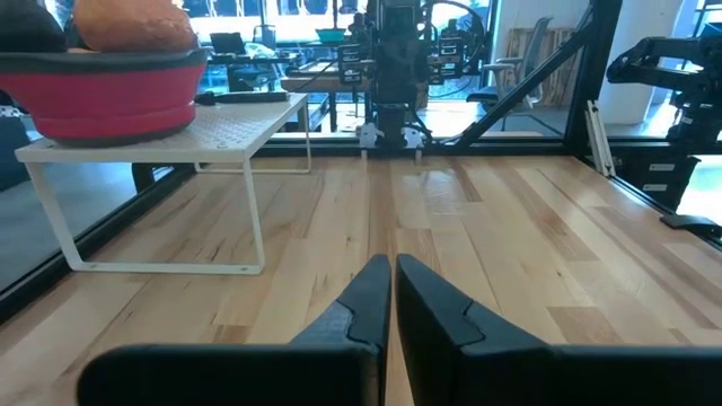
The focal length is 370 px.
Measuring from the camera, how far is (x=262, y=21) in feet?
12.161

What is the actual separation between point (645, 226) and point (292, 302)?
1.471 feet

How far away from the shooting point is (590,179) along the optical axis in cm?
60.7

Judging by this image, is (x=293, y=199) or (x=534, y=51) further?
(x=534, y=51)

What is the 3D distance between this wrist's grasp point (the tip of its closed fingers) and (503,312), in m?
0.260

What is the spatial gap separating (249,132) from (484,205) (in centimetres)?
33.5

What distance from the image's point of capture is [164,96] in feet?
1.109

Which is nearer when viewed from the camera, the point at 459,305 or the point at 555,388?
the point at 555,388

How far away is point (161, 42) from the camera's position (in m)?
0.317

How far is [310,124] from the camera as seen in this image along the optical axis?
100.11 inches

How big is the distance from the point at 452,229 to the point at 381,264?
385 millimetres

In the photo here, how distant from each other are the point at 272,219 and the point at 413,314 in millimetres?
441

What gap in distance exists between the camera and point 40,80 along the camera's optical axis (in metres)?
0.280

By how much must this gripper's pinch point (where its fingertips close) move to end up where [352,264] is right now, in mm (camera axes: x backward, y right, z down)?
(-291, -22, 44)

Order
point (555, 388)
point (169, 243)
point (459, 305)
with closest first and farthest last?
point (555, 388) → point (459, 305) → point (169, 243)

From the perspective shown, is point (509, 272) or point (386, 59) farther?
point (386, 59)

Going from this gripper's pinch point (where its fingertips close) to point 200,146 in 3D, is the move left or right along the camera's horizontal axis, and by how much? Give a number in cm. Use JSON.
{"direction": "left", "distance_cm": 16.2}

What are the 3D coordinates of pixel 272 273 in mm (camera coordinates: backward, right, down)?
(-388, -97, 71)

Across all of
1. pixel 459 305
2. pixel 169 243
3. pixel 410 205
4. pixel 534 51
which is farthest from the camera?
pixel 534 51

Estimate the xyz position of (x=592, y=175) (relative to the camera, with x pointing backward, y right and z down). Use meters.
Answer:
(-0.623, 0.394, -0.054)

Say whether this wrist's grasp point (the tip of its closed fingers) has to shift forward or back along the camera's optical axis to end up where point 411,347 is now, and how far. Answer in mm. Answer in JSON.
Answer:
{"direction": "back", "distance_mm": 25}

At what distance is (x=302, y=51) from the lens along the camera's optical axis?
3.707 metres

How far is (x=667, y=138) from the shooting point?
72.6 centimetres

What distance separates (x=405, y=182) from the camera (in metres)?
0.611

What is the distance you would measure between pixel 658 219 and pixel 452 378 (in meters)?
0.565

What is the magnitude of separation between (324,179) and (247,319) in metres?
0.337

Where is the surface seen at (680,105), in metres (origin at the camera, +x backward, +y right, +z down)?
(-0.704, 0.619, -0.197)
